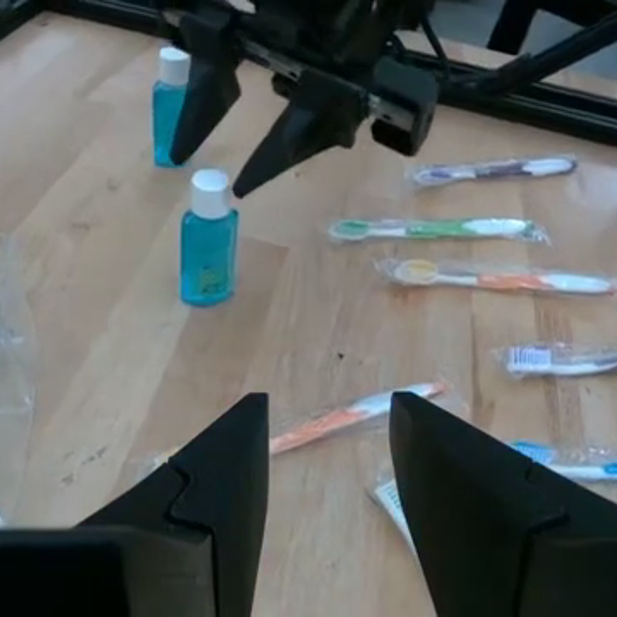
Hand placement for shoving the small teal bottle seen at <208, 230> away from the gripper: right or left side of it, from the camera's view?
Right

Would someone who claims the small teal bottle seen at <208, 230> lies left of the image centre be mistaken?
No

